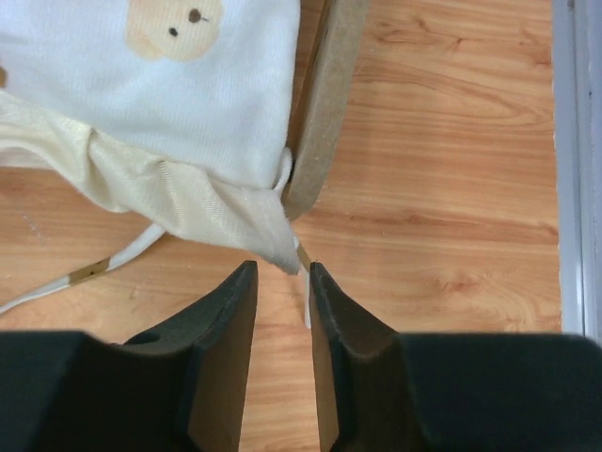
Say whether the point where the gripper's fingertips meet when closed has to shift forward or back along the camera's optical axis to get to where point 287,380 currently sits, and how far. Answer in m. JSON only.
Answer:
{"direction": "forward", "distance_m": 0.133}

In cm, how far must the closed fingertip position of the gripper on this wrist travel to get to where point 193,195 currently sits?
4.8

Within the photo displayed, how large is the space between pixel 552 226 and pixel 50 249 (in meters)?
0.424

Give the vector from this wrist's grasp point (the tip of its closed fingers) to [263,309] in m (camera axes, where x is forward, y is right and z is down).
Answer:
(0.136, -0.020, 0.047)

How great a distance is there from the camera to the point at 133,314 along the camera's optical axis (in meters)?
0.268

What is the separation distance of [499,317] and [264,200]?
0.267 m

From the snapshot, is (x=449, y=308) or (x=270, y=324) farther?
(x=449, y=308)

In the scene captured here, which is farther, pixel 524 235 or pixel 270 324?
pixel 524 235

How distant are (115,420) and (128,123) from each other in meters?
0.125

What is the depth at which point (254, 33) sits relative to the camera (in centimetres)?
14.6

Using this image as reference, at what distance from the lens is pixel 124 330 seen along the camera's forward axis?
26.6 centimetres

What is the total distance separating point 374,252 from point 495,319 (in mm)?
125

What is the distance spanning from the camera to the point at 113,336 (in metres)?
0.265

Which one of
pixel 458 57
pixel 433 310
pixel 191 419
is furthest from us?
pixel 458 57

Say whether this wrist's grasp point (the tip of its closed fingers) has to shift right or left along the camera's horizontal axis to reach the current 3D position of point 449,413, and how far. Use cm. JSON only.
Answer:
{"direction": "right", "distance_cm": 1.9}

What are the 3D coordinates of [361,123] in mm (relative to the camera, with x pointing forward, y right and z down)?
(315, 55, -86)

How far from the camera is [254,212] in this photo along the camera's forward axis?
0.523 feet

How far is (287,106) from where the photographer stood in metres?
0.156

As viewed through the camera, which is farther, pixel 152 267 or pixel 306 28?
pixel 306 28

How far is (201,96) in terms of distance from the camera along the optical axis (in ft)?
0.468

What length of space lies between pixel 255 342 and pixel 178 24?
221 millimetres

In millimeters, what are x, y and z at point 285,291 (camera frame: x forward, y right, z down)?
(289, -10, 54)

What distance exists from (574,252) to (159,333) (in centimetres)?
39.8

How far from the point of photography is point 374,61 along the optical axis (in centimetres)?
32.3

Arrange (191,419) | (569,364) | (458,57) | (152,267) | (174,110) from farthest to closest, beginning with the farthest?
1. (458,57)
2. (152,267)
3. (174,110)
4. (191,419)
5. (569,364)

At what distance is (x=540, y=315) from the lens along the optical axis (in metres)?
0.326

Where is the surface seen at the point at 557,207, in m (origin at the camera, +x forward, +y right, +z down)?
(0.340, 0.243, -0.015)
